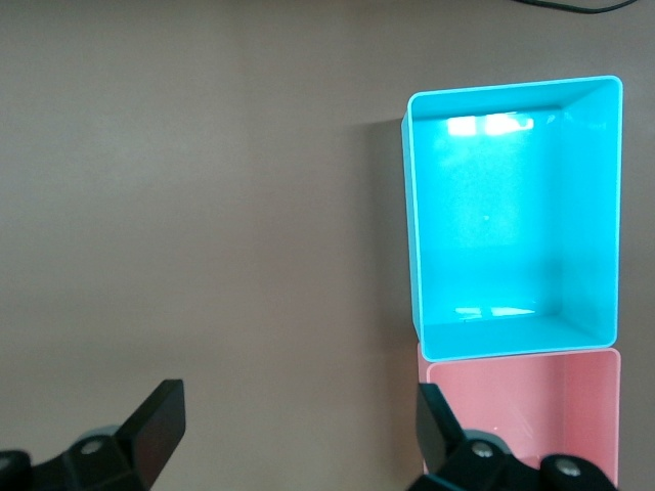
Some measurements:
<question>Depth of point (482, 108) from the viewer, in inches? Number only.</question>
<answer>20.2</answer>
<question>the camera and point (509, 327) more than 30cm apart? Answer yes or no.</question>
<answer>Yes.</answer>
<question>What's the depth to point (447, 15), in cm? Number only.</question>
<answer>51.9</answer>
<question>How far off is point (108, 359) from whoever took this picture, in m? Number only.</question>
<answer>0.596</answer>
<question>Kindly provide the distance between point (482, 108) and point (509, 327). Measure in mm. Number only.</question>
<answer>302</answer>
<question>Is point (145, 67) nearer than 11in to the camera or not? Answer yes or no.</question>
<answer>No.</answer>
